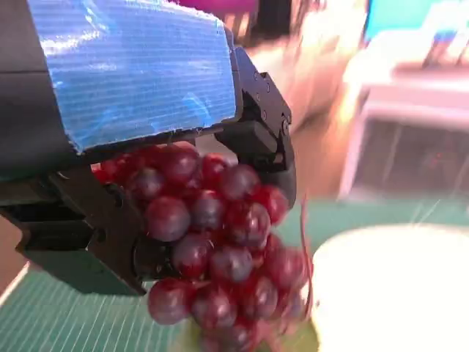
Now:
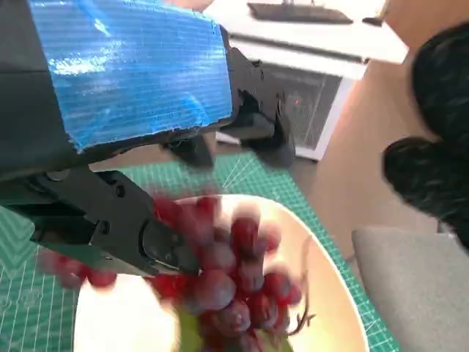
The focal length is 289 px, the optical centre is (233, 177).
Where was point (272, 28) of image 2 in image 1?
[415, 83]
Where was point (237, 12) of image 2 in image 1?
[373, 72]
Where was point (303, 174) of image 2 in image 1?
hidden
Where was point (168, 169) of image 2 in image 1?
[335, 208]
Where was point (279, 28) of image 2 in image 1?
[423, 83]
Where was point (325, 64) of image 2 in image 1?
out of view
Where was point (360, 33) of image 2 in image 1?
out of view
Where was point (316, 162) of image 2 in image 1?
hidden
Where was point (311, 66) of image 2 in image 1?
[464, 120]
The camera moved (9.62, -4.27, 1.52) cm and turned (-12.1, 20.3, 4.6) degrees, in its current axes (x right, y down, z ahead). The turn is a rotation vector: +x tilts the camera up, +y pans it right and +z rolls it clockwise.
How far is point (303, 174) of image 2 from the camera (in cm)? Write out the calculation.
Match in image 1: hidden, so can't triangulate
Depth ≈ 180.9 cm
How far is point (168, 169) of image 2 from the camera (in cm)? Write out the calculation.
Match in image 1: (335, 208)
Lens distortion: small
With the camera's turn undone = (335, 208) rotated by (12.1, -20.3, -4.6) degrees = (228, 142)
Parallax in x = 228 − 168 = 60 px
Pixels from centre = 228 − 233 = -5 px
Depth = (focal length × move right − pixels from centre × move ahead) / parallax = (289 × 9.62 − (-5) × 1.52) / 60 = (2780.18 − (-7.6)) / 60 = 2787.78 / 60 = 46.5 cm
